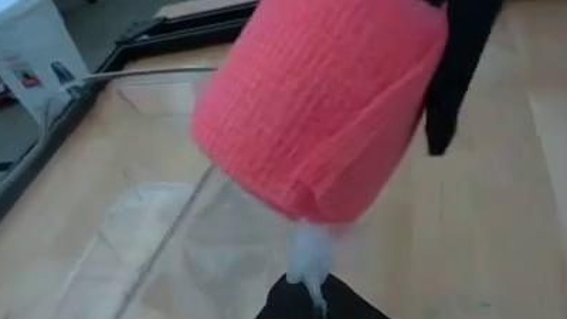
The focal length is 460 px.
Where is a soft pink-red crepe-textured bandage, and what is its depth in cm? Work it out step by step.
Position in the image: (309, 108)
Edges: (240, 38), (410, 140)
Size in the image = sqrt((410 - 240)**2 + (140 - 38)**2) = 198 px
Actual size ~ 4.7 cm
Depth = focal length * actual size / size in the image = 460 * 4.7 / 198 = 10.9 cm
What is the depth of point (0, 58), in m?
2.073
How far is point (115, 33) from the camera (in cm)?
298.3
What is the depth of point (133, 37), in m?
0.643
